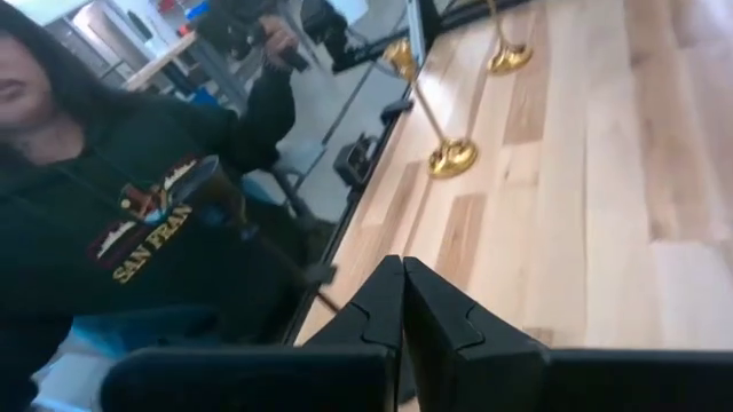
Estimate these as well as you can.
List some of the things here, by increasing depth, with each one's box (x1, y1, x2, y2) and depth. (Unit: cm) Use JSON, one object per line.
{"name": "gold candlestick holder", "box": [384, 39, 478, 179], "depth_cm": 45.5}
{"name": "gold candlestick holder", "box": [487, 0, 533, 76], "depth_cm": 54.6}

